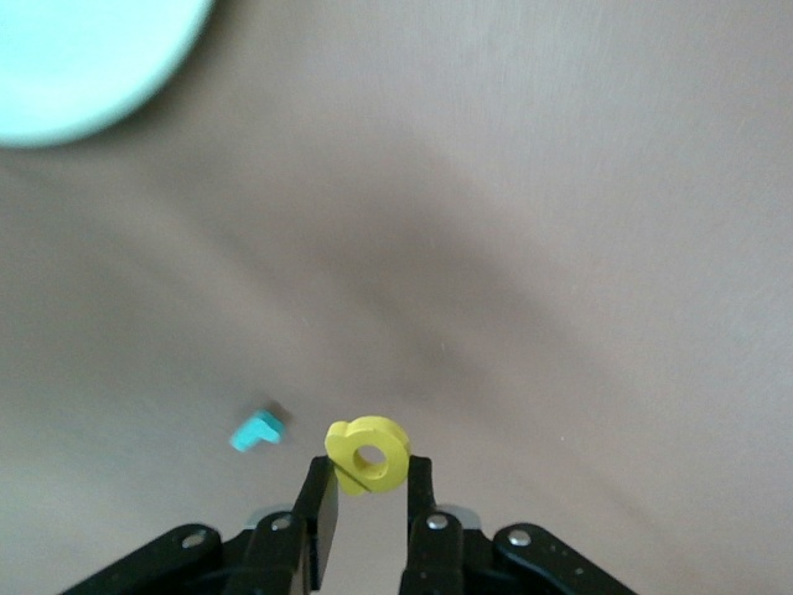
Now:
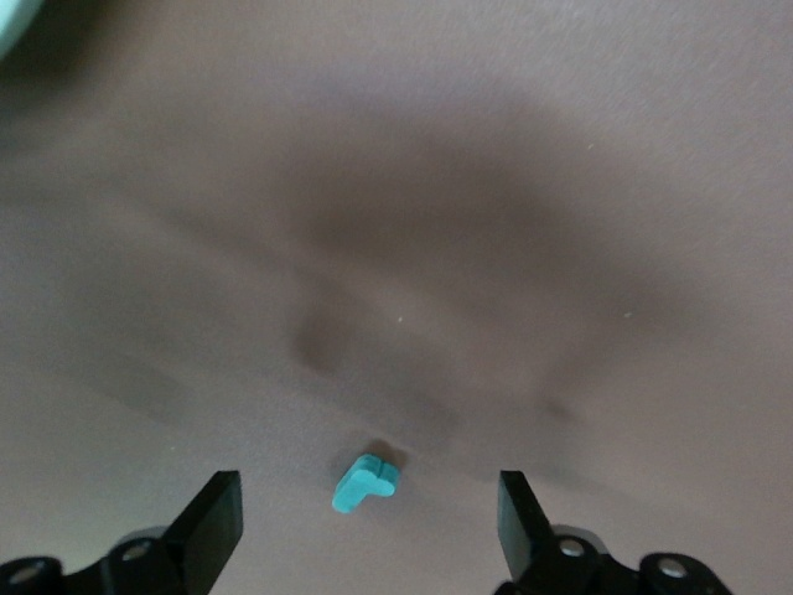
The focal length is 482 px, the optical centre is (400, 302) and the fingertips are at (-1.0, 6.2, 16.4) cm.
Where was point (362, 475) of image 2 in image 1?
[257, 424]
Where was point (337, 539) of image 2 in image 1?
[228, 471]
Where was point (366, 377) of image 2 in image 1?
[277, 351]
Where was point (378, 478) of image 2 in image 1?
[269, 427]
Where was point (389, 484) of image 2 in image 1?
[276, 433]
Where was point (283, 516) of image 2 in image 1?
[191, 446]
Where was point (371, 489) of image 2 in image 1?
[262, 434]
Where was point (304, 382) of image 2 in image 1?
[233, 349]
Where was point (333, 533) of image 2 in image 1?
[226, 466]
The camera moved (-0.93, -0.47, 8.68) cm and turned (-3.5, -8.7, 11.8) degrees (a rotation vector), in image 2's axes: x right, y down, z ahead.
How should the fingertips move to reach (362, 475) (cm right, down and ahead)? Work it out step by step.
Same point in image 1: (257, 424)
Lens distortion: small
Corrected for the turn = (257, 424) rotated by (3.5, 8.7, -11.8) degrees = (358, 408)
Shift in y = 408 - 475 = -67 px
Pixels from centre = 408 - 302 = 106 px
Depth = (focal length * move down - pixels from centre * move ahead) / shift = (482 * (-0.47) - 106 * 8.68) / (-67) = (-226.54 - 920.08) / (-67) = -1146.62 / (-67) = 17.1 cm
Right of the camera = (x - centre x) * depth / focal length = (362 - 400) * 17.1 / 482 = -1.3 cm
Down from the camera = (y - centre y) * depth / focal length = (475 - 302) * 17.1 / 482 = 6.1 cm
From the fingertips = (right, down, depth) - fingertips = (-1.3, 6.1, 17.1) - (-1.0, 6.2, 16.4) = (-0.3, -0.1, 0.7) cm
Would the fingertips close on that exact spot? maybe
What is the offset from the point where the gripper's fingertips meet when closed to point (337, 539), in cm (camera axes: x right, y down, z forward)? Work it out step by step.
Same point in image 1: (228, 471)
Lens distortion: small
Corrected for the turn = (228, 471) rotated by (3.5, 8.7, -11.8) degrees = (342, 456)
Shift in y = 456 - 539 = -83 px
Pixels from centre = 456 - 302 = 154 px
Depth = (focal length * move down - pixels from centre * move ahead) / shift = (482 * (-0.47) - 154 * 8.68) / (-83) = (-226.54 - 1336.72) / (-83) = -1563.26 / (-83) = 18.8 cm
Right of the camera = (x - centre x) * depth / focal length = (337 - 400) * 18.8 / 482 = -2.5 cm
Down from the camera = (y - centre y) * depth / focal length = (539 - 302) * 18.8 / 482 = 9.2 cm
From the fingertips = (right, down, depth) - fingertips = (-2.5, 9.2, 18.8) - (-1.0, 6.2, 16.4) = (-1.5, 3.0, 2.4) cm
Would the fingertips close on that exact spot? no
